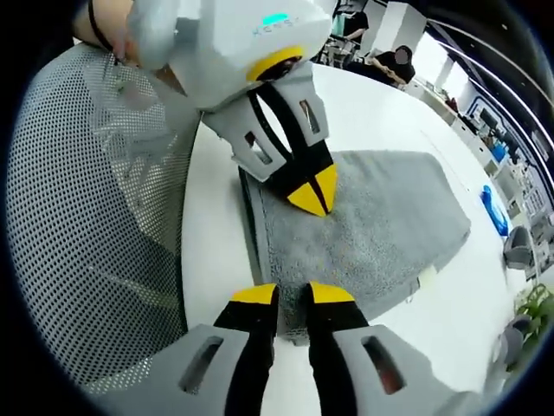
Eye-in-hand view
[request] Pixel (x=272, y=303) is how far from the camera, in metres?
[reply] Estimated at 0.084 metres.
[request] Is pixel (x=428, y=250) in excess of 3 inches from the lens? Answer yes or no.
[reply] Yes
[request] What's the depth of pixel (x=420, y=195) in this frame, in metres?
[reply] Looks like 0.214 metres.
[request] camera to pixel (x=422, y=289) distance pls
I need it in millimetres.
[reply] 142 millimetres.
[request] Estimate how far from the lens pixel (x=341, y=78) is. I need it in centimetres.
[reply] 51.3 centimetres or so.
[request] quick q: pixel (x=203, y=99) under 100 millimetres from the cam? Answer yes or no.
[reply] Yes
